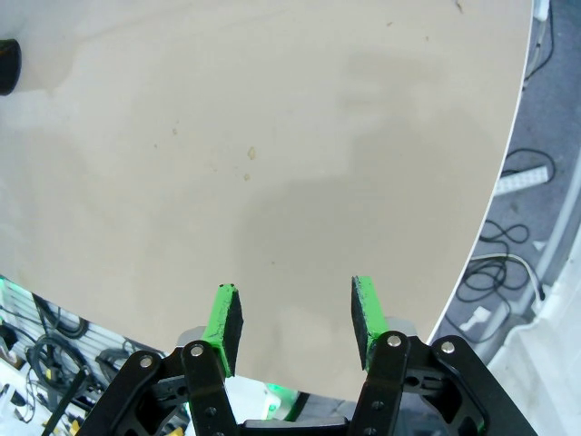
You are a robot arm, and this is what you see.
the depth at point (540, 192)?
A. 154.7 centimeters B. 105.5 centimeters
B
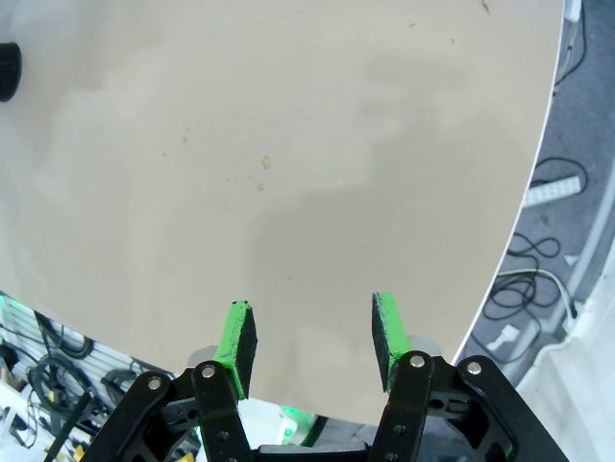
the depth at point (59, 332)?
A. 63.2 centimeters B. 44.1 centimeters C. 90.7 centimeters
A
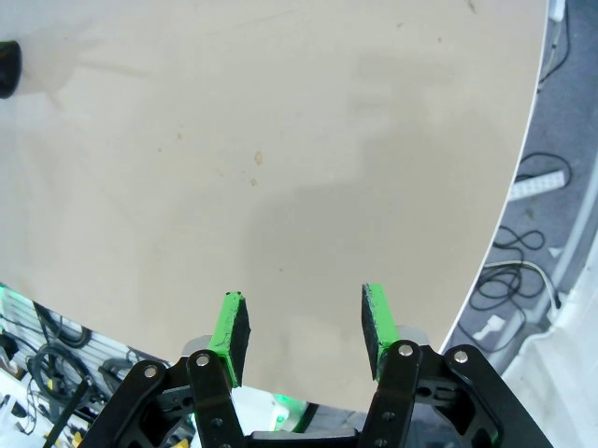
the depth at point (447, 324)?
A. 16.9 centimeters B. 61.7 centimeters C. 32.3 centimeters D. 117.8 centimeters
C
